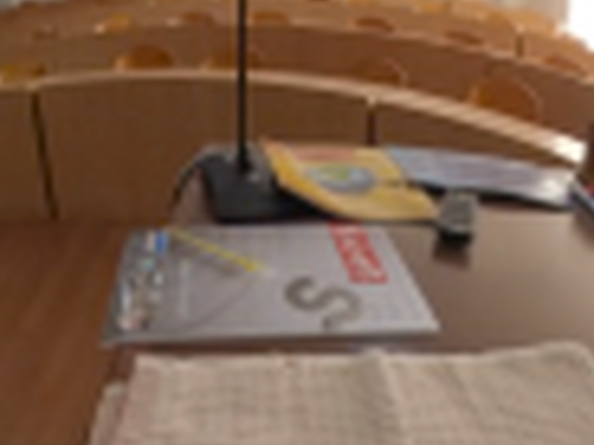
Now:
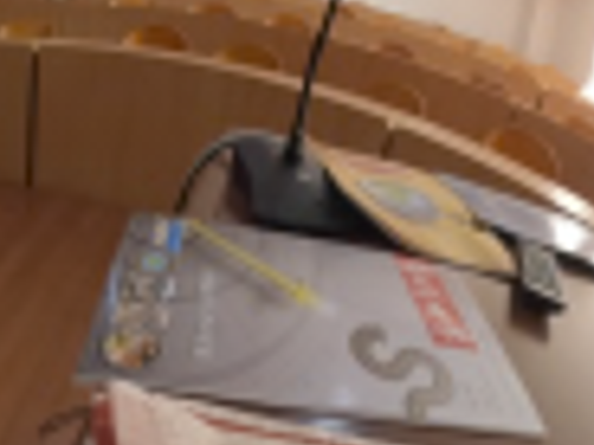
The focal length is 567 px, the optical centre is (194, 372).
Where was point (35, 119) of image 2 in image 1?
[47, 155]
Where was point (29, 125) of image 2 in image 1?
[42, 162]
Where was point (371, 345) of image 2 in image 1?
[301, 290]
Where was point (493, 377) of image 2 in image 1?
[399, 297]
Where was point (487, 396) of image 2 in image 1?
[391, 311]
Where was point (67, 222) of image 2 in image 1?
[95, 245]
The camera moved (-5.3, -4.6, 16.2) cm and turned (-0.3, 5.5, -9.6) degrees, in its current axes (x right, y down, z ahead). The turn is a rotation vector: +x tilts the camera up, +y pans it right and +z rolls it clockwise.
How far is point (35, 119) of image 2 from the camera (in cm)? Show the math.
In image 1: (47, 155)
Lens distortion: too large to triangulate
Estimated depth ≈ 251.5 cm
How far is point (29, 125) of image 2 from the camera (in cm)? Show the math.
In image 1: (42, 162)
Lens distortion: too large to triangulate
Estimated depth ≈ 254.4 cm
